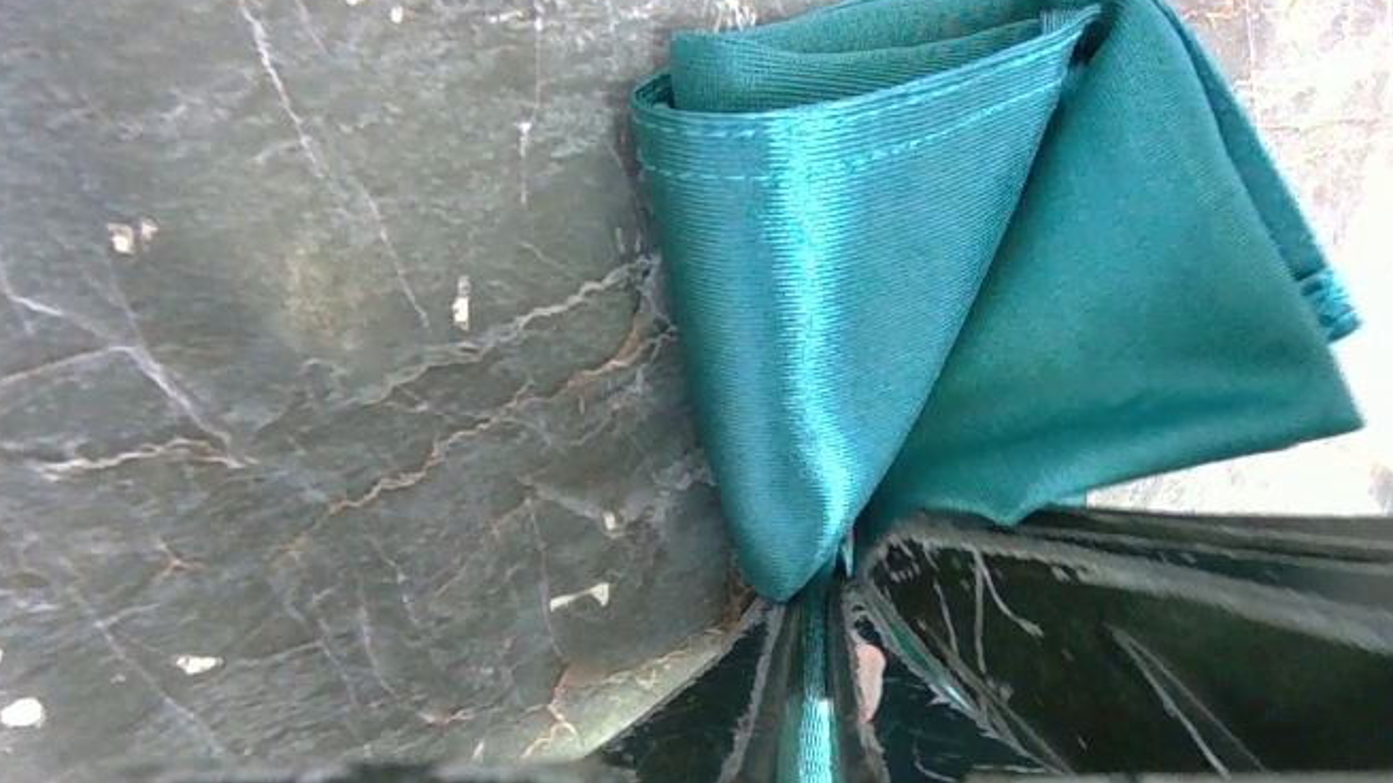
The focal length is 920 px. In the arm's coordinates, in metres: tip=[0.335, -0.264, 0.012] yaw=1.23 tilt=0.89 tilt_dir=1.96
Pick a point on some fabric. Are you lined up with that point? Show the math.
Fabric: at (1009, 296)
Where the gripper would land if lowered straight down: (808, 600)
Offset right in the picture: about 0.020 m
Offset up in the picture: about 0.049 m
Picture right, in the arm's axes = (cos(yaw), sin(yaw)) = (cos(1.23), sin(1.23)) = (0.334, 0.942)
Picture up, in the arm's axes = (-sin(yaw), cos(yaw)) = (-0.942, 0.334)
Move = offset right * picture right + offset up * picture up = 0.020 * (0.334, 0.942) + 0.049 * (-0.942, 0.334) = (-0.039, 0.035) m
New position = tip + move = (0.335, -0.264) + (-0.039, 0.035) = (0.296, -0.229) m
Length of the move = sqrt((-0.039)^2 + 0.035^2) = 0.052 m
Lined up (within 0.02 m)? 0.052 >= 0.02, so no
